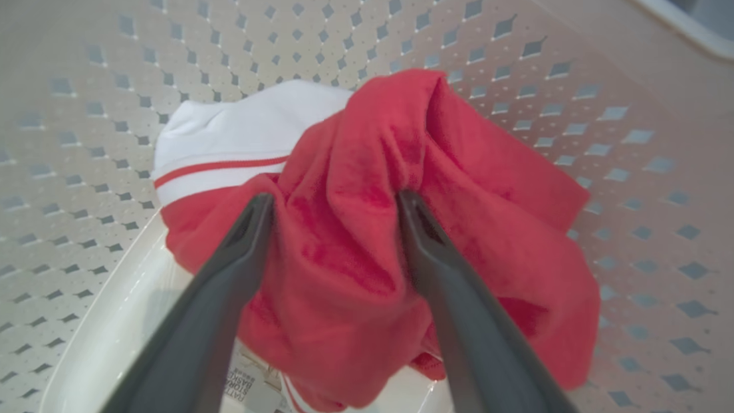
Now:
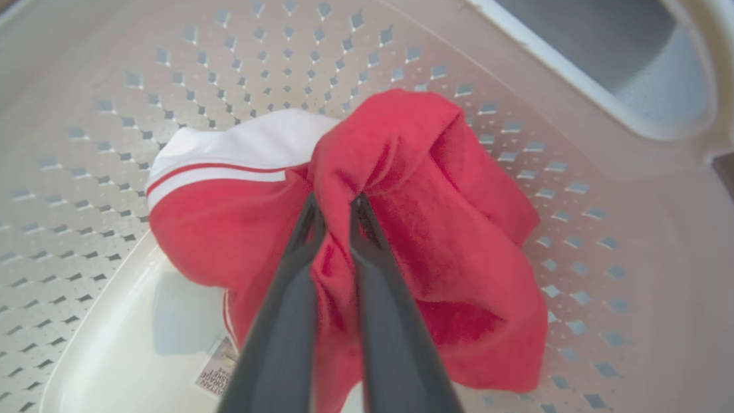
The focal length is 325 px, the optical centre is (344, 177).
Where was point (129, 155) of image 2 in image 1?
[127, 127]
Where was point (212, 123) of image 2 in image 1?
[217, 96]
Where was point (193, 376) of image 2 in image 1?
hidden
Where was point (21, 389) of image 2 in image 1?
[16, 397]
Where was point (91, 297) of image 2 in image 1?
[91, 293]
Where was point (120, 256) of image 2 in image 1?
[122, 246]
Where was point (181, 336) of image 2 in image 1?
hidden
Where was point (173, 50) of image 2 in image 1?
out of view
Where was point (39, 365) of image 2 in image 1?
[35, 369]
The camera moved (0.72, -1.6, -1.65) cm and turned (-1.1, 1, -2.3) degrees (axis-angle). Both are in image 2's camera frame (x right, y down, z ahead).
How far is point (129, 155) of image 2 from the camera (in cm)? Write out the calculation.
Same point in image 1: (127, 127)
Lens distortion: small
With the camera's turn undone = (127, 127) rotated by (1.1, -1, 2.3) degrees = (120, 111)
Parallax in y = 111 - 155 = -44 px
Pixels from centre = 111 - 177 = -66 px
Depth = (focal length · move down - pixels from centre · move ahead) / parallax = (325 · (-1.6) - (-66) · (-1.65)) / (-44) = (-520 - 108.9) / (-44) = -628.9 / (-44) = 14.3 cm
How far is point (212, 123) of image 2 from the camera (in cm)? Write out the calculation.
Same point in image 1: (217, 96)
Lens distortion: small
With the camera's turn undone = (217, 96) rotated by (1.1, -1, 2.3) degrees = (213, 84)
Parallax in y = 84 - 123 = -39 px
Pixels from centre = 84 - 177 = -93 px
Depth = (focal length · move down - pixels from centre · move ahead) / parallax = (325 · (-1.6) - (-93) · (-1.65)) / (-39) = (-520 - 153.45) / (-39) = -673.45 / (-39) = 17.3 cm
